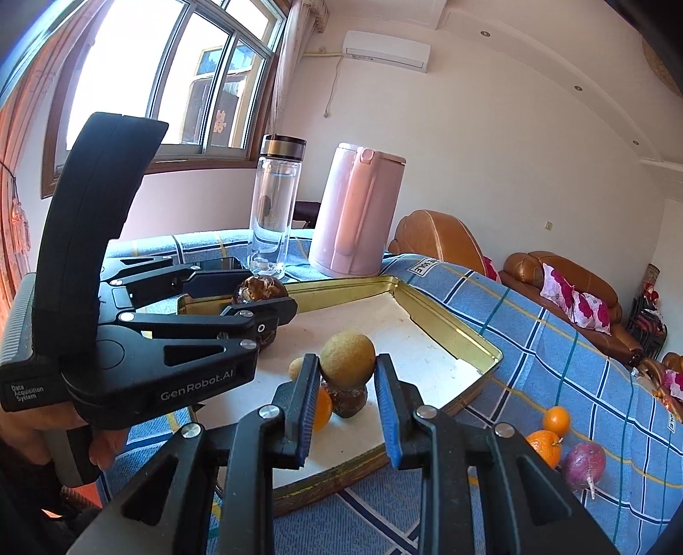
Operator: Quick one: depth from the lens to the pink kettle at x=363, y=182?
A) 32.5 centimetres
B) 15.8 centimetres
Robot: A)
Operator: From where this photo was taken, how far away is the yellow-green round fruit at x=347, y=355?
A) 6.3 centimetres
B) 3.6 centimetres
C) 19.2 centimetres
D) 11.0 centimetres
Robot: D)
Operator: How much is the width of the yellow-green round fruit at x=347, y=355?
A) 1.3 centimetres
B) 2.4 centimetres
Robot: B)
